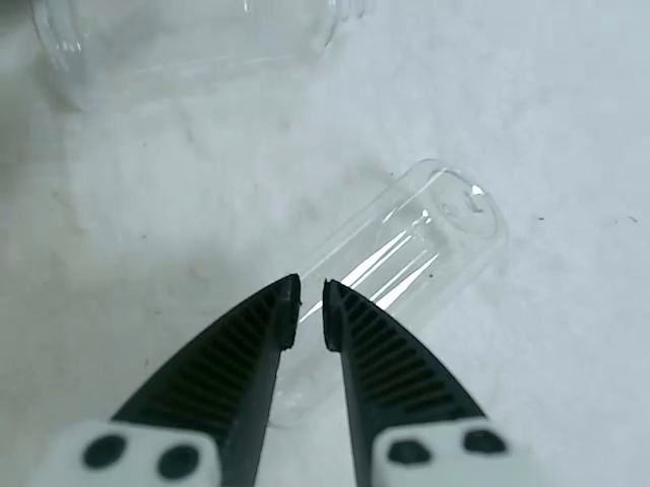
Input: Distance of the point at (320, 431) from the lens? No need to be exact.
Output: approximately 16cm
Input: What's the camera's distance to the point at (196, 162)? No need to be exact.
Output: approximately 18cm
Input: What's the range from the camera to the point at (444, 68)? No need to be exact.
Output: approximately 19cm
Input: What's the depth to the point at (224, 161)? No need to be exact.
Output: approximately 18cm
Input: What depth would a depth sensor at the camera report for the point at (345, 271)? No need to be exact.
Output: approximately 17cm
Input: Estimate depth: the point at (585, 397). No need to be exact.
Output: approximately 17cm
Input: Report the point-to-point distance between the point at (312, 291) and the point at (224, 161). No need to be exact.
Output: approximately 6cm
